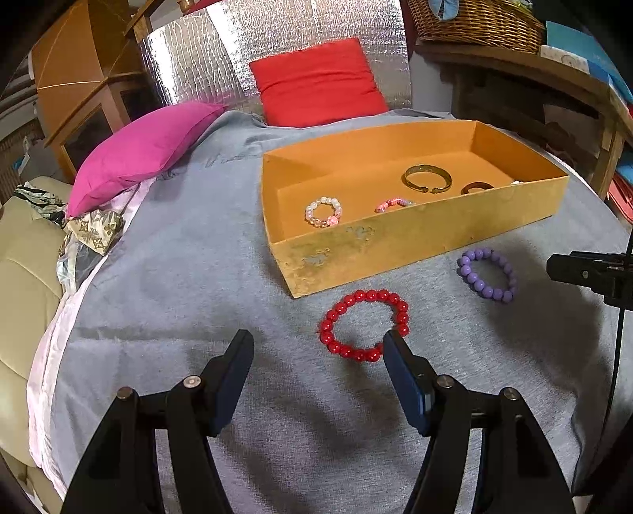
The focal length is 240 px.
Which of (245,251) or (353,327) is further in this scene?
(245,251)

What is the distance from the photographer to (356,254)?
0.584 ft

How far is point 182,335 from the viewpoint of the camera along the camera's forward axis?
199 millimetres

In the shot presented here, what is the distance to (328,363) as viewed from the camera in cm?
16.1

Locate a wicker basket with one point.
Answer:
[474, 19]

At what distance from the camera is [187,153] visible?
454mm

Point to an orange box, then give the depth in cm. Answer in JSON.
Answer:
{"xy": [427, 241], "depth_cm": 18.3}

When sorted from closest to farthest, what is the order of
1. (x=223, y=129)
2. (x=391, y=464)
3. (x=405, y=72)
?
1. (x=391, y=464)
2. (x=223, y=129)
3. (x=405, y=72)

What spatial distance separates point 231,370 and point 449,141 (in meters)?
0.42

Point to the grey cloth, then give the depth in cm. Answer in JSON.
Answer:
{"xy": [178, 276], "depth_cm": 25.7}

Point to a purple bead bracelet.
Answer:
(488, 275)

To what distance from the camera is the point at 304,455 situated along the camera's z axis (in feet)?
0.39

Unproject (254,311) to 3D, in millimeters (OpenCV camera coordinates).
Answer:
(-54, 35, 204)

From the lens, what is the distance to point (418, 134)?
0.30 metres

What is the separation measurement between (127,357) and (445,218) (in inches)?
13.05

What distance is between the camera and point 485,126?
274mm

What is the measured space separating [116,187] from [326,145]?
428mm

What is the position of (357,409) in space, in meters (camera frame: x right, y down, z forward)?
(0.026, 0.088, 0.135)

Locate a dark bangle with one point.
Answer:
[477,185]

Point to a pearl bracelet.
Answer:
[323,212]

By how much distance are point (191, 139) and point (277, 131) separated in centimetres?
21.9

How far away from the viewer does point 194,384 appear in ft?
0.23

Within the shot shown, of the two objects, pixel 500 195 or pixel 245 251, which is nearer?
pixel 500 195
